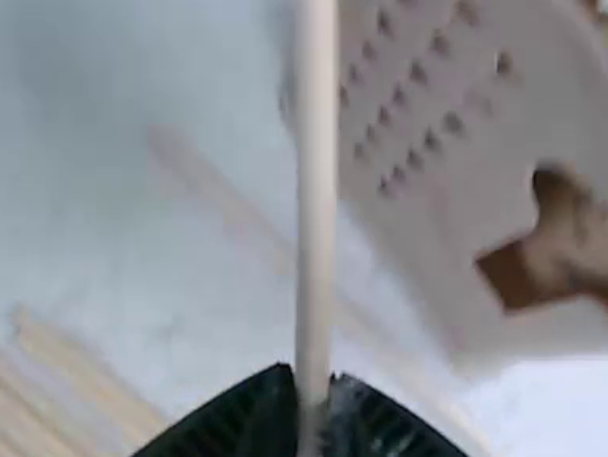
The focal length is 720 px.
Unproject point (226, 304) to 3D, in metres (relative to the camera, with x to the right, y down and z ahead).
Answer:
(-0.031, 0.031, 0.289)

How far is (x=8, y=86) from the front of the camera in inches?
11.32

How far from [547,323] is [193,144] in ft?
0.521

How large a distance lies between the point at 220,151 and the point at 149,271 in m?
0.059

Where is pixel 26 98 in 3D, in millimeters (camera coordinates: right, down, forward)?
(-109, -51, 288)

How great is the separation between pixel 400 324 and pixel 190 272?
0.091 meters

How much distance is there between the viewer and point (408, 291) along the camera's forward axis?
304 millimetres

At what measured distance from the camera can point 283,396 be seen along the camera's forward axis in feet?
0.410

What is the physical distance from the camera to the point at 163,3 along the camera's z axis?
0.313 metres

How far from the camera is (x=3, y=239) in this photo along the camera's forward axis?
275 mm

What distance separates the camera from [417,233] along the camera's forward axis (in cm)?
26.1

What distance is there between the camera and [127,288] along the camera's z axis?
28.2cm

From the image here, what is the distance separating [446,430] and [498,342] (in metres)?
0.054

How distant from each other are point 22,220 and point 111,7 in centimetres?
9.8

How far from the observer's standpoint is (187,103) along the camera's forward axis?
30.5 cm

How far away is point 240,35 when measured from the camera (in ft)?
1.047

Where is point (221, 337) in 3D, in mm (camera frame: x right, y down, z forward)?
(-33, 44, 285)

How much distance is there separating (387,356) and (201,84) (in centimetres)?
13.9
